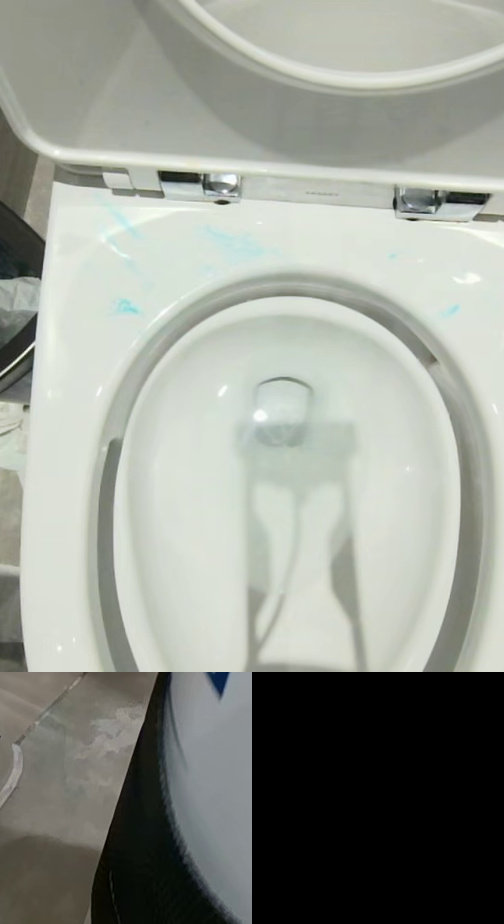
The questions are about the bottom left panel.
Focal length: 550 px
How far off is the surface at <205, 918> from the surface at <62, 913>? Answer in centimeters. around 18.2 centimeters
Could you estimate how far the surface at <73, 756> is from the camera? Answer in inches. around 12.4 inches
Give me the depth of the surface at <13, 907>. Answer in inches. around 9.7 inches
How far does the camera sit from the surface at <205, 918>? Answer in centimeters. around 7.3 centimeters
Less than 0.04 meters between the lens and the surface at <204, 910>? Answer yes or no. no
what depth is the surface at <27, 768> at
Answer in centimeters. around 30.5 centimeters
